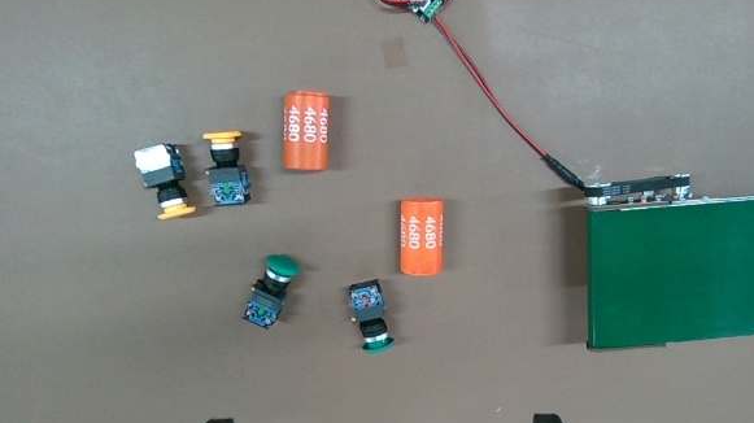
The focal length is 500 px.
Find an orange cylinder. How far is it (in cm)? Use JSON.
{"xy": [422, 213], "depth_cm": 52.9}
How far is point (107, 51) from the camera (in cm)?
52.8
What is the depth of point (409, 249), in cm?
53.8
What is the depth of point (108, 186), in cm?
55.6
